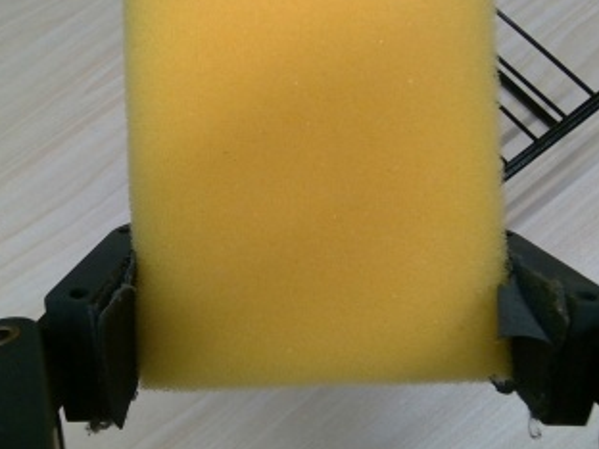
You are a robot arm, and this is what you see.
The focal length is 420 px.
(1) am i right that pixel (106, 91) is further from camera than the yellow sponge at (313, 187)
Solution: yes
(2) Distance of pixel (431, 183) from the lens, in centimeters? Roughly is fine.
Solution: 8cm
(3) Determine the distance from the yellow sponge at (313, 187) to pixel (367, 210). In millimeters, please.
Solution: 11mm
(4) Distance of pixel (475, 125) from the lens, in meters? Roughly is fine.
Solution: 0.08m
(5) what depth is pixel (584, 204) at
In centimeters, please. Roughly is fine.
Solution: 22cm
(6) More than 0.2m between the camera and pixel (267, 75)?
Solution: no
